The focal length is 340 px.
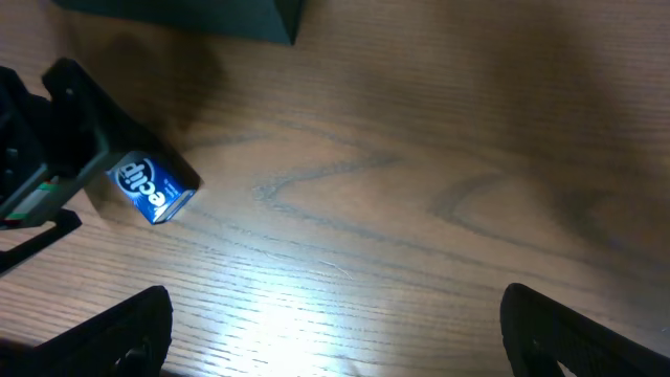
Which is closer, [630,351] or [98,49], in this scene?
[630,351]

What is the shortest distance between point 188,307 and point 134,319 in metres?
0.210

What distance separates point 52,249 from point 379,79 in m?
0.303

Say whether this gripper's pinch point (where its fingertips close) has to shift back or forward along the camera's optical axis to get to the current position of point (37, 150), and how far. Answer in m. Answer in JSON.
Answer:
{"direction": "forward", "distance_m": 0.056}

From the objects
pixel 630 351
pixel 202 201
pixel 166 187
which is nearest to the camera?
pixel 630 351

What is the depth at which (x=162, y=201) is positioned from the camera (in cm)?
25.0

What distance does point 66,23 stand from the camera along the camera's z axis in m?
0.287

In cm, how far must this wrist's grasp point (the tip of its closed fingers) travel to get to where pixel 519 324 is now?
4.8

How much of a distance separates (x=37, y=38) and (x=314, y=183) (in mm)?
270

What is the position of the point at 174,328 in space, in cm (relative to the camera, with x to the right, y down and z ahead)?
(-12.6, 11.3, 26.9)

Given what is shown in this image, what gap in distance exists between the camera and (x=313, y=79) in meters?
0.271

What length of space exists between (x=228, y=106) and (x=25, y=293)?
0.755ft

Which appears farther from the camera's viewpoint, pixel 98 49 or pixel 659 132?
pixel 98 49

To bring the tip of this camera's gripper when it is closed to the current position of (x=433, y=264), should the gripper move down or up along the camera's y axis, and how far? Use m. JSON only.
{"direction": "down", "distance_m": 0.024}

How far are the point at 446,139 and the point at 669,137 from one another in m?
0.163

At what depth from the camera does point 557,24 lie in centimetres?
26.0

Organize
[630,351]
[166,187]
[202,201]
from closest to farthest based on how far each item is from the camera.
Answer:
[630,351], [166,187], [202,201]

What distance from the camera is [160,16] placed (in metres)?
0.268

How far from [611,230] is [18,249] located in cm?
40.9

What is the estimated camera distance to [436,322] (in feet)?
0.840

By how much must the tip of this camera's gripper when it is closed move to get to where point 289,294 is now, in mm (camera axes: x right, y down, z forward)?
(-33, 49, 170)

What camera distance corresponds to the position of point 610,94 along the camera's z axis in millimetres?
255

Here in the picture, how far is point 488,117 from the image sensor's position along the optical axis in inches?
10.25

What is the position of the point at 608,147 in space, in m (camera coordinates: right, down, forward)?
(0.209, -0.030, 0.253)

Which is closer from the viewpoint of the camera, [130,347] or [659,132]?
[130,347]

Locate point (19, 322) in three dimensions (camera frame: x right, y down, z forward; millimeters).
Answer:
(-258, 112, 279)

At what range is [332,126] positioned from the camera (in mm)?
268
